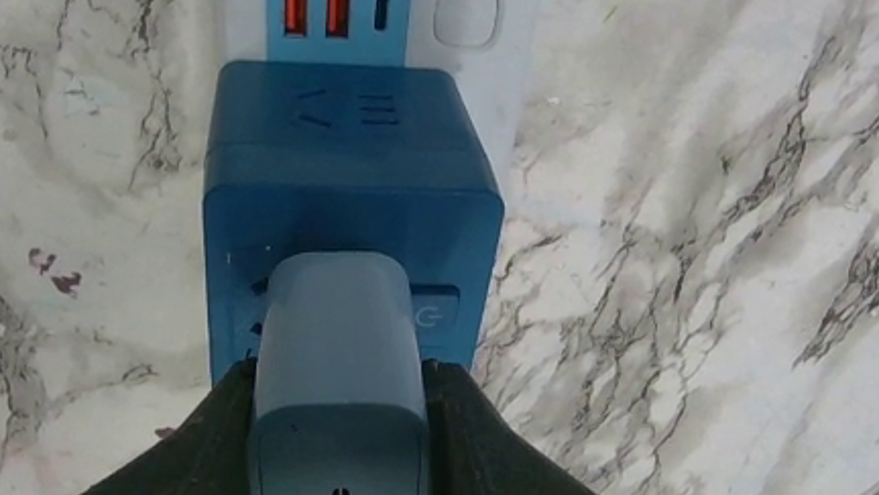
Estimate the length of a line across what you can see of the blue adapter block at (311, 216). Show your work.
Physical size ≈ 5.8 cm
Edge pixels: (204, 221), (502, 209)
Apparent size = √((502 - 204)² + (221 - 209)²) = 298 px
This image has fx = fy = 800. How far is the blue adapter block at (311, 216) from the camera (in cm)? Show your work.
Distance from the camera = focal length · physical size / apparent size = 800 · 5.8 / 298 = 15.6 cm
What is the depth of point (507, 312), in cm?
29.4
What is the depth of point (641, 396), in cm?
33.1
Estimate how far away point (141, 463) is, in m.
0.095
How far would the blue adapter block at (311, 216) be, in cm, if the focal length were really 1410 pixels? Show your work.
Distance from the camera = focal length · physical size / apparent size = 1410 · 5.8 / 298 = 27.4 cm
